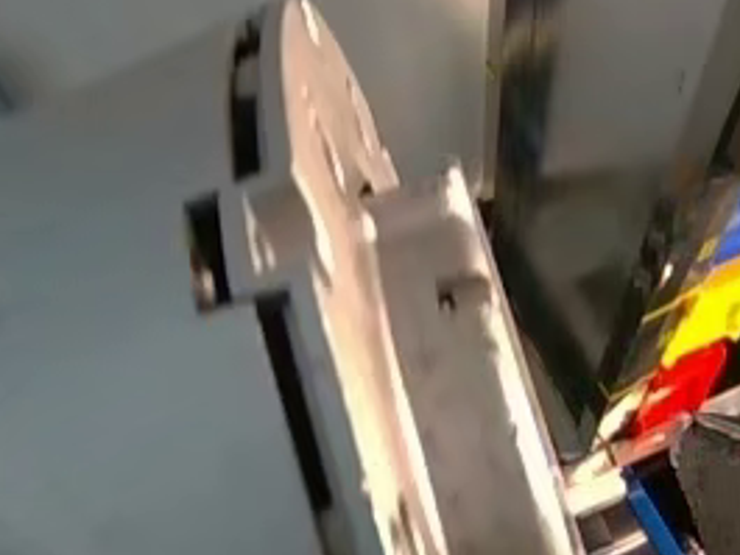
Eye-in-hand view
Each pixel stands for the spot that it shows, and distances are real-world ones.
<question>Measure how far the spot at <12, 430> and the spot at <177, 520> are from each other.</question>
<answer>1.2 centimeters</answer>
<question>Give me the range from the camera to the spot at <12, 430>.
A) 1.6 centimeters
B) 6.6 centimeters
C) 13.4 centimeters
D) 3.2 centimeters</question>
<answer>B</answer>
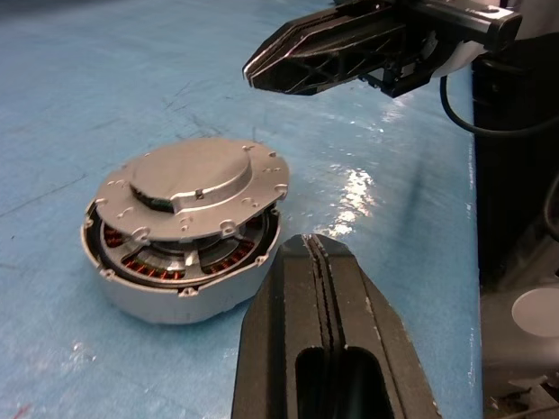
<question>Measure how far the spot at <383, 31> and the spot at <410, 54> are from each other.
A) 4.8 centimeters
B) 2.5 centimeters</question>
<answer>B</answer>
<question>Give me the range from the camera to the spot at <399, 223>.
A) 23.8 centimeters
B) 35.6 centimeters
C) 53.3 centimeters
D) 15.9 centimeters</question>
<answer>A</answer>
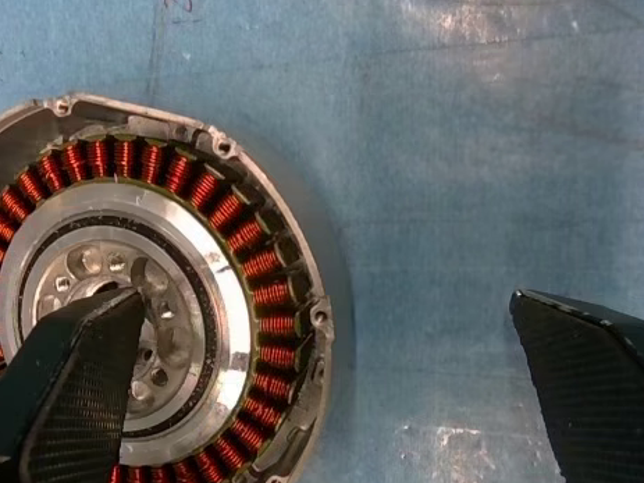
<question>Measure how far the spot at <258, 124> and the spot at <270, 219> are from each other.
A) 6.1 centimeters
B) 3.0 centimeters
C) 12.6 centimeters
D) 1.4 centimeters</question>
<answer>B</answer>
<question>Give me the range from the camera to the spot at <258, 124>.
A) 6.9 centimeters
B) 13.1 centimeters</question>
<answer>B</answer>
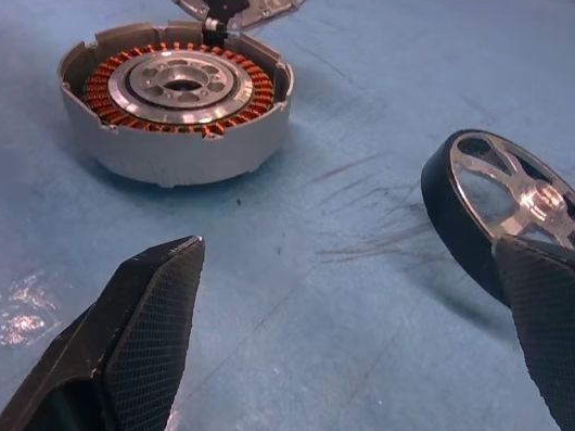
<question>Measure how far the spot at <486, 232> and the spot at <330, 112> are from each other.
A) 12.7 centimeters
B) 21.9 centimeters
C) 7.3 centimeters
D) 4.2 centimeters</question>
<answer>A</answer>
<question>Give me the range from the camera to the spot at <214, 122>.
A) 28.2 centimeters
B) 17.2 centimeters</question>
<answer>B</answer>
